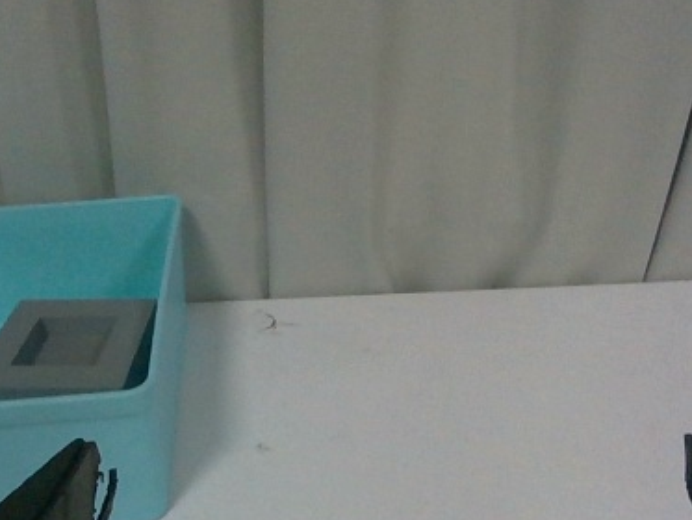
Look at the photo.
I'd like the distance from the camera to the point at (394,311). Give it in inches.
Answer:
The point at (394,311) sits about 23.7 inches away.
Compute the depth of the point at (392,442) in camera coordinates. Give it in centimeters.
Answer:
Somewhere near 47.1 centimeters.
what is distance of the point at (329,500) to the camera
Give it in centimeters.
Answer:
The point at (329,500) sits about 43.0 centimeters away.
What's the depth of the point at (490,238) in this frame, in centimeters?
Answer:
Roughly 61.2 centimeters from the viewpoint.
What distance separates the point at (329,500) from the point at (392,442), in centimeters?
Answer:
approx 6.2 centimeters
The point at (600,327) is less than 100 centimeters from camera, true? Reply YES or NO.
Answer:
YES
